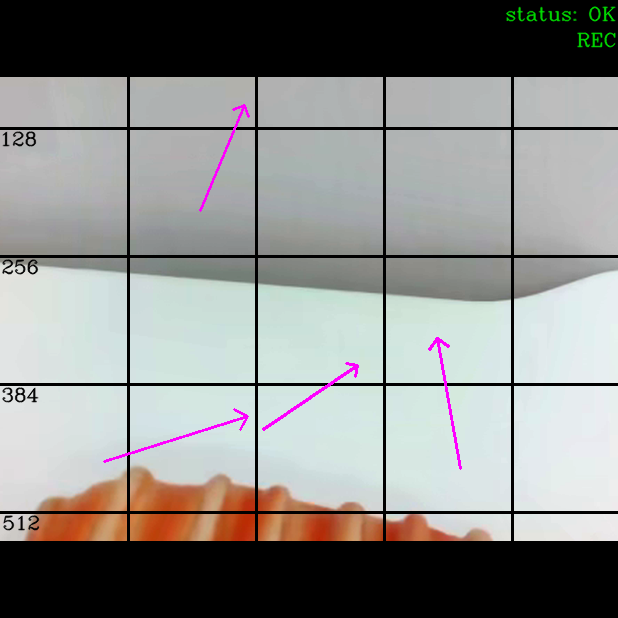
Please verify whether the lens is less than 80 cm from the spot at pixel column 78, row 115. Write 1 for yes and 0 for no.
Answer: 1
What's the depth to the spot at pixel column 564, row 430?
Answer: 25.7 cm
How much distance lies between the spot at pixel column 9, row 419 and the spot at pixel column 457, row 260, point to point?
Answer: 16.7 cm
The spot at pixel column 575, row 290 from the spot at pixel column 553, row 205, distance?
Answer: 3.2 cm
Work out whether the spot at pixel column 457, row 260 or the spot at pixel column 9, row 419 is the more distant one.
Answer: the spot at pixel column 457, row 260
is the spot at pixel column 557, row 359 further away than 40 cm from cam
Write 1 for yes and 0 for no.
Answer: 0
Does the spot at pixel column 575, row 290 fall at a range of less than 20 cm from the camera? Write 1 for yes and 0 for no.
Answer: 0
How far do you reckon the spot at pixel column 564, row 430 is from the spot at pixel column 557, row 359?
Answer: 2.9 cm
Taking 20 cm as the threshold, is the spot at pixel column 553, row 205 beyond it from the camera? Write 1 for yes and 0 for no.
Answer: 1
